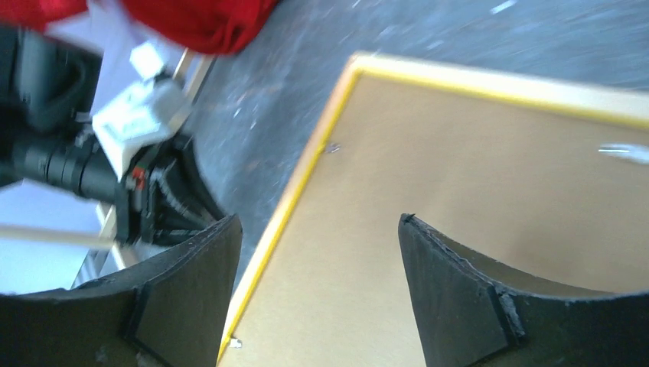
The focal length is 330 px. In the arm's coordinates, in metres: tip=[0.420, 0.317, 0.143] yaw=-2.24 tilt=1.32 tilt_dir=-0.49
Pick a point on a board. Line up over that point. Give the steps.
Board: pixel (461, 145)
Spot straight below the gripper: (417, 257)
Offset right in the picture ≈ 0.043 m
Offset up in the picture ≈ 0.078 m
Picture right, in the arm's axes = (cos(yaw), sin(yaw)) = (cos(-2.24), sin(-2.24)) = (-0.620, -0.784)
Picture up, in the arm's axes = (-sin(yaw), cos(yaw)) = (0.784, -0.620)
Move = offset right · picture right + offset up · picture up = 0.043 · (-0.620, -0.784) + 0.078 · (0.784, -0.620) = (0.034, -0.082) m
Target = tip + move = (0.420, 0.317) + (0.034, -0.082) = (0.454, 0.235) m
Distance to move = √(0.034² + (-0.082)²) = 0.089 m
Already lined up (within 0.02 m)? 0.089 ≥ 0.02, so no
